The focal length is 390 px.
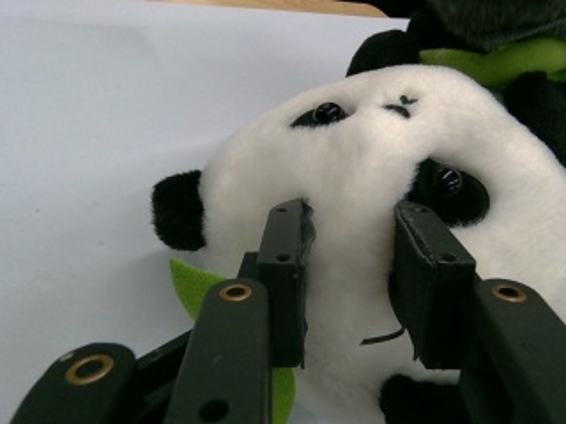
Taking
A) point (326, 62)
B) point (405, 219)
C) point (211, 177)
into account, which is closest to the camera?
point (405, 219)

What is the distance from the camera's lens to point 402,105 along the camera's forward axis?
0.121 m

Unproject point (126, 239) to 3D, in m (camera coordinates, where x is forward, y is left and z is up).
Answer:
(0.172, 0.067, -0.012)

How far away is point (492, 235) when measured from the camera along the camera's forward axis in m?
0.094

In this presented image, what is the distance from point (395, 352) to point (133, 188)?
0.145 m

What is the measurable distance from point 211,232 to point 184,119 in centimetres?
11.6

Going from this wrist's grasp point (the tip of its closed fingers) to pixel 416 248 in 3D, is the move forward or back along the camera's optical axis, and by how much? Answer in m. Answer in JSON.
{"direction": "back", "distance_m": 0.034}

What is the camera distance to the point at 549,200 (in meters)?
0.093

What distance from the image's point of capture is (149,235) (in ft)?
0.580

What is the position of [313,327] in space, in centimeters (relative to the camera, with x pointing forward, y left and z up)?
(10.1, -0.8, -3.1)

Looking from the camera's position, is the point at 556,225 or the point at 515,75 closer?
the point at 556,225

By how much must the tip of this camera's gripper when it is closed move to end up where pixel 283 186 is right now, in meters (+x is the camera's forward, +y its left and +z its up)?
(0.005, 0.019, 0.015)

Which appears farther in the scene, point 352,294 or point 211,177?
point 211,177

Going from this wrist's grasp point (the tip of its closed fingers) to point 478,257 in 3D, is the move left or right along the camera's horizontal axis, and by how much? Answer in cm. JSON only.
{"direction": "right", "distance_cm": 3.0}

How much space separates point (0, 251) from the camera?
0.494 feet

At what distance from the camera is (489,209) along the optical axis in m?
0.096

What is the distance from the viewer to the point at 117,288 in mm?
157

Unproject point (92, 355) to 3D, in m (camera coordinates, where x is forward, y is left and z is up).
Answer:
(0.064, 0.030, -0.023)

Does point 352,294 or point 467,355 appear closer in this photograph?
point 467,355

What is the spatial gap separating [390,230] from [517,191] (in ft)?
0.114

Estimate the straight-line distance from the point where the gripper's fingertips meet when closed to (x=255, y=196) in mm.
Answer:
33

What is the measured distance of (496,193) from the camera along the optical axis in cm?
9.6

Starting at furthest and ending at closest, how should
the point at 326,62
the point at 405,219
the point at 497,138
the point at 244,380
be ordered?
the point at 326,62, the point at 497,138, the point at 405,219, the point at 244,380

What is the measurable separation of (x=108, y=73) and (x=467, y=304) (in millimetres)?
236

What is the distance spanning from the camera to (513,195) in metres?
0.094

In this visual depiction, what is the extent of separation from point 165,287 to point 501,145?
136 mm

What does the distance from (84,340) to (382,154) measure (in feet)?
0.400
